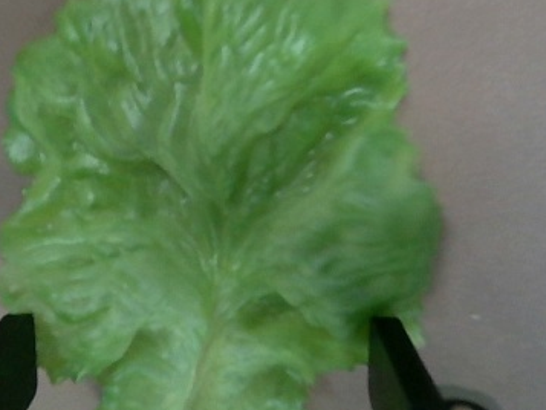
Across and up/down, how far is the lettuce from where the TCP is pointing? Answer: Right 6mm, then up 38mm
